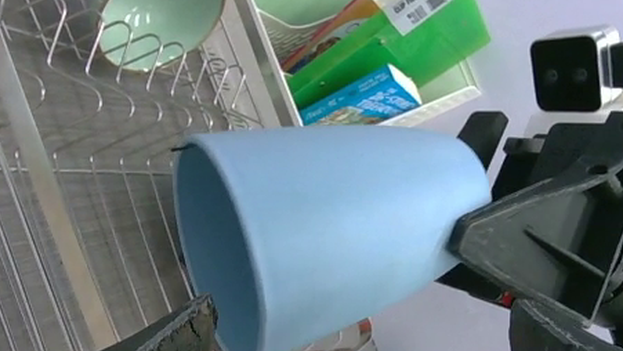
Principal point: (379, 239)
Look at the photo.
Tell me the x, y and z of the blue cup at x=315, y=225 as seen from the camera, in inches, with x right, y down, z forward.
(-0.7, -0.1, 6.0)

